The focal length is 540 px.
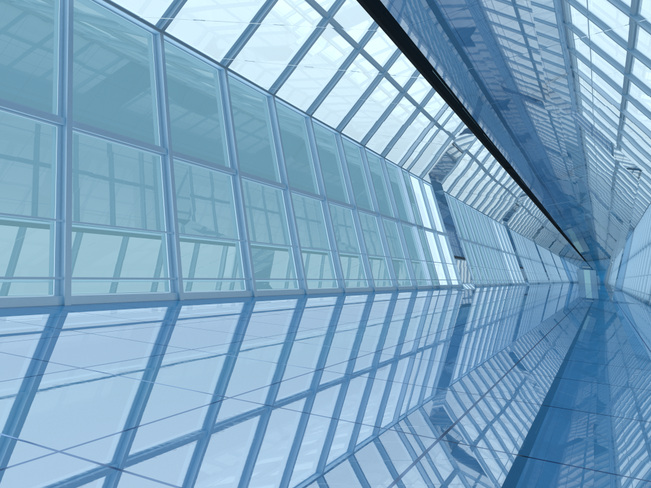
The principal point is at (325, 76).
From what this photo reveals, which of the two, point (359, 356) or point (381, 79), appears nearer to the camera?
point (359, 356)

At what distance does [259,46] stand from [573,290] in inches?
1154

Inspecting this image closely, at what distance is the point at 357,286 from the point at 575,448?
1260 inches

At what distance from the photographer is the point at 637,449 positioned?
2.17 meters

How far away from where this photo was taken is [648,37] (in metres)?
8.17

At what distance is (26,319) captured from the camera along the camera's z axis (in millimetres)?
4821

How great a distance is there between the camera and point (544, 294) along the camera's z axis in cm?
2074

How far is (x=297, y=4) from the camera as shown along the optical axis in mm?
6874

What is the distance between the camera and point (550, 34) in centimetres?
766

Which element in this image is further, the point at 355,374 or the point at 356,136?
the point at 356,136

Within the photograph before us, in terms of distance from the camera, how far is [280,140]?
41.8ft

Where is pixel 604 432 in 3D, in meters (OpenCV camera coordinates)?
(1.24, 1.58, 2.39)

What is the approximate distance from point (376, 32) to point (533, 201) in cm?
1845

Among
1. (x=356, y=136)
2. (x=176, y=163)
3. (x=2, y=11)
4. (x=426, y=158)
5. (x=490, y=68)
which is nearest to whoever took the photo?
(x=490, y=68)

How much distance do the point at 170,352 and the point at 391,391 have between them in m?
1.60

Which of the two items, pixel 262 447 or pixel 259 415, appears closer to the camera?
pixel 262 447

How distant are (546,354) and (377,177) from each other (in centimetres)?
3397

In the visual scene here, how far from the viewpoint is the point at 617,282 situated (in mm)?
17714

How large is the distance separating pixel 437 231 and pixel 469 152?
7426 millimetres

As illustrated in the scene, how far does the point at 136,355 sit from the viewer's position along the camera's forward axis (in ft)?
11.4

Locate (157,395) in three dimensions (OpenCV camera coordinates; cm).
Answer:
(-79, 150, 253)

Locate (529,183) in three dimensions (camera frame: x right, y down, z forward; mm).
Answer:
(6911, 3651, 18256)

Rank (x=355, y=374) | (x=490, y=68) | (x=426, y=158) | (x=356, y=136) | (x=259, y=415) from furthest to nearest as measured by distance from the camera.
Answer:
(x=426, y=158)
(x=356, y=136)
(x=490, y=68)
(x=355, y=374)
(x=259, y=415)
